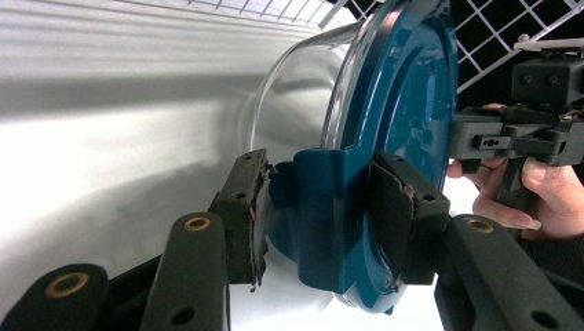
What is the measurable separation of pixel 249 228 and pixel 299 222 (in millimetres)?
28

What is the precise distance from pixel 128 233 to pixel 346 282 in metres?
0.09

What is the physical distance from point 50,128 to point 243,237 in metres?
0.10

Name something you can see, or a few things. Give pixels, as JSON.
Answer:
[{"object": "teal clip lid", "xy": [405, 104]}]

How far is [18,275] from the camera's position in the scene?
0.305 feet

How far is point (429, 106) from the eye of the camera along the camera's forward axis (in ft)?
0.58

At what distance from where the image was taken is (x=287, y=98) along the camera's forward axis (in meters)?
0.23

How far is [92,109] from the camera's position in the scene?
0.13 meters

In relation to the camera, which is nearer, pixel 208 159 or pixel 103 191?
pixel 103 191

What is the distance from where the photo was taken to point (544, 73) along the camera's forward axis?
22.7cm

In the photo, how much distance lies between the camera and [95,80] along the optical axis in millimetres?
139

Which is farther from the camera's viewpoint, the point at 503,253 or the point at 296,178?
the point at 296,178

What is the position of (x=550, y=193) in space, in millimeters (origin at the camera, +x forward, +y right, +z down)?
(217, 189, 20)

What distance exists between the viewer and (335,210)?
0.09 meters

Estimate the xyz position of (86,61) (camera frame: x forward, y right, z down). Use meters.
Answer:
(0.141, -0.098, -0.050)

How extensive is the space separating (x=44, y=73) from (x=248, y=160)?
102mm

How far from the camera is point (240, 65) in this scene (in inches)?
8.44

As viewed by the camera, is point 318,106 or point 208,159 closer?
point 208,159
